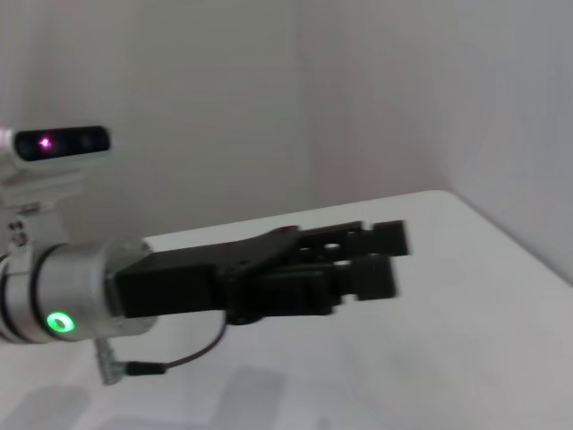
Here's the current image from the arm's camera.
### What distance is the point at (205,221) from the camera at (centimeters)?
97.7

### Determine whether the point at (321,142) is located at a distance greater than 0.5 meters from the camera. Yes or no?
yes

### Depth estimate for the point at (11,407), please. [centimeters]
46.1

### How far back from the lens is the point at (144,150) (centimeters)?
91.1

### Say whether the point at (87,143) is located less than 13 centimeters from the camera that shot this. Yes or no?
no

